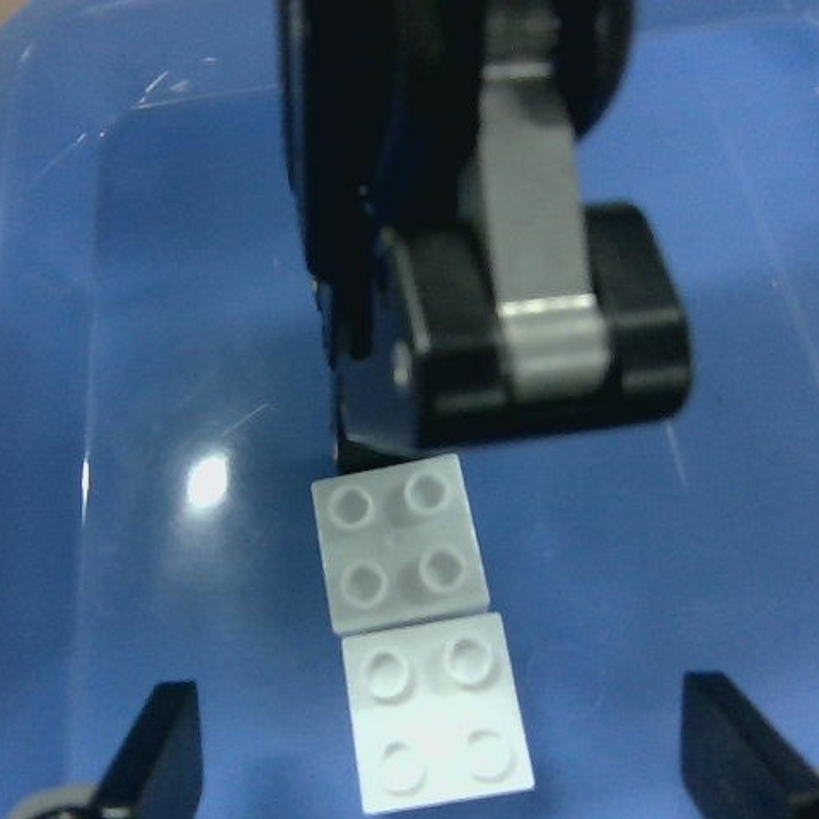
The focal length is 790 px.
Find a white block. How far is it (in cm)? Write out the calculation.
Position in the image: (435, 717)
Edge pixels: (352, 726), (515, 700)
Apparent size = √((515 - 352)² + (726 - 700)²) = 165 px
Actual size ≈ 3.1 cm
Distance = focal length × actual size / apparent size = 790 × 3.1 / 165 = 14.8 cm
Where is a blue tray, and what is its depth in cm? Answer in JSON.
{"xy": [125, 348], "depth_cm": 20.8}
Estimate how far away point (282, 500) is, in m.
0.188
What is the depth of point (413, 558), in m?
0.159
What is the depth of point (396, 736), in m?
0.148
